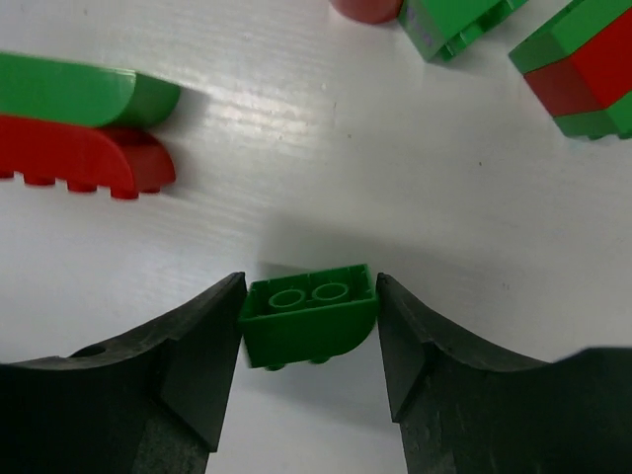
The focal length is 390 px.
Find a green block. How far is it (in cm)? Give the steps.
Pixel: (308, 316)
Endpoints: (242, 330), (378, 307)
Apparent span = √((378 − 242)² + (330 − 307)²) = 138 px
Real span ≈ 4.5 cm
Distance = focal length × real span / apparent span = 390 × 4.5 / 138 = 12.7 cm
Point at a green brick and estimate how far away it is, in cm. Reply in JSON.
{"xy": [583, 19], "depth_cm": 10.8}
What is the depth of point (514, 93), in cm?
14.2
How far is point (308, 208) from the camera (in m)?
0.16
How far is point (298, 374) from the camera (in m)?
0.17
